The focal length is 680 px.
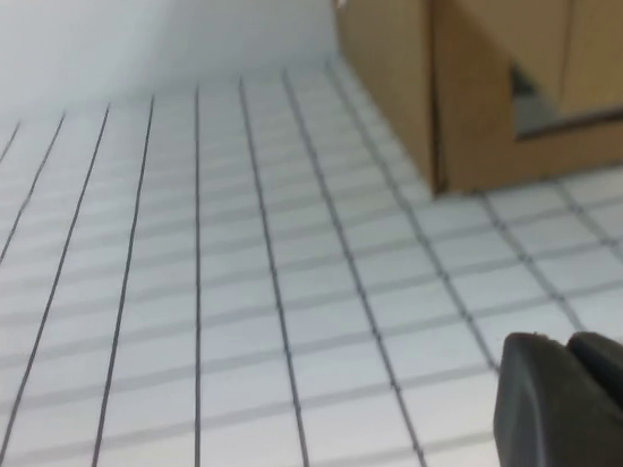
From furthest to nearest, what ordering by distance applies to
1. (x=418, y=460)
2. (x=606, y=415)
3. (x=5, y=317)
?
(x=5, y=317), (x=418, y=460), (x=606, y=415)

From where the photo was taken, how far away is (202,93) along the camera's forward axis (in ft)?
2.312

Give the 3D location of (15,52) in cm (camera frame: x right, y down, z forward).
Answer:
(-29.8, -18.2, 69.0)

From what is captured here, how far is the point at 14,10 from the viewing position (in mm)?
669

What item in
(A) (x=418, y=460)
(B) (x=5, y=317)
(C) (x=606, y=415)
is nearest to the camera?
(C) (x=606, y=415)

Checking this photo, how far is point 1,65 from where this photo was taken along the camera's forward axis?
693 mm

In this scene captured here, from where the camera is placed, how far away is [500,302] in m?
0.367

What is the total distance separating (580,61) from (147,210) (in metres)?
0.343

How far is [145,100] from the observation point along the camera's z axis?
0.711 metres

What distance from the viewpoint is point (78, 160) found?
608mm

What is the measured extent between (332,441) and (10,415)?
0.548 ft

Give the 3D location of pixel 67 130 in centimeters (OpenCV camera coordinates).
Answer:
(-23.9, -10.1, 67.1)

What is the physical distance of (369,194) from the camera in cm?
48.3

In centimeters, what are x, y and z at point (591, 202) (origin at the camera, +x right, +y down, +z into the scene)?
(17.3, -1.9, 43.3)

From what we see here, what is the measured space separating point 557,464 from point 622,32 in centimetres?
21.0

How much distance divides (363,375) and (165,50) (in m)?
0.489

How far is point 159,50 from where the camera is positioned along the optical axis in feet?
2.332

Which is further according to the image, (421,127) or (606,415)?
(421,127)

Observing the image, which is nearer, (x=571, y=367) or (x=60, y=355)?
(x=571, y=367)

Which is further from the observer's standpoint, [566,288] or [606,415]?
[566,288]

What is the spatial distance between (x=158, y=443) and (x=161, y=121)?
0.403m

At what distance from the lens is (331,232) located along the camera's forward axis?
0.448 meters

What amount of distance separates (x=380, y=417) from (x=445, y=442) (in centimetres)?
3.1
